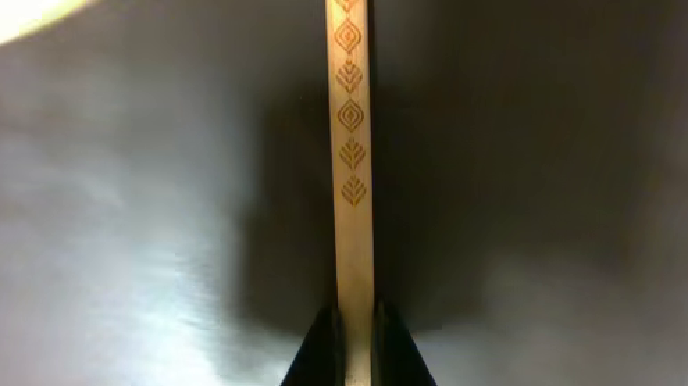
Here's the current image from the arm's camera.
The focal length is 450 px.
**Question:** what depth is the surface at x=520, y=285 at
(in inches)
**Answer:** About 3.8 in

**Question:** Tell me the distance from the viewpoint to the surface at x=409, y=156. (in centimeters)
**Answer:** About 9.1 cm

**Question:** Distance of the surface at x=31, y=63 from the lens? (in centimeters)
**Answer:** About 8.9 cm

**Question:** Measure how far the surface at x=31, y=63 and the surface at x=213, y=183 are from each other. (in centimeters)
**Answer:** About 4.3 cm

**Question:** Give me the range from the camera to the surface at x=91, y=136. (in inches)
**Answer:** About 3.6 in

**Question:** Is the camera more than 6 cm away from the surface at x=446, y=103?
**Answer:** Yep

